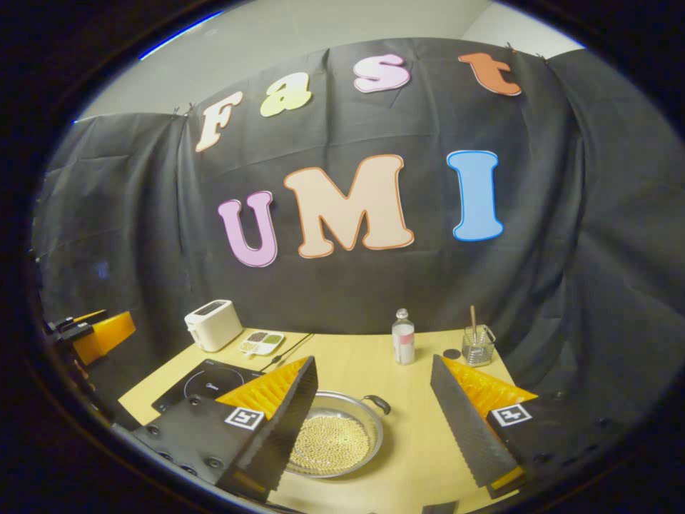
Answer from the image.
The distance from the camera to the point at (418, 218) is sixty-two centimetres.
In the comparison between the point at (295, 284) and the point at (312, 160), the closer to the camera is the point at (312, 160).
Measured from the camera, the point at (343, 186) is sixty-five centimetres away.
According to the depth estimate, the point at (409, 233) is sixty-four centimetres from the camera.
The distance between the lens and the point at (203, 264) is ninety-one centimetres.
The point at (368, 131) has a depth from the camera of fifty-nine centimetres.
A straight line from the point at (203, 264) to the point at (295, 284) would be forty-nine centimetres long.
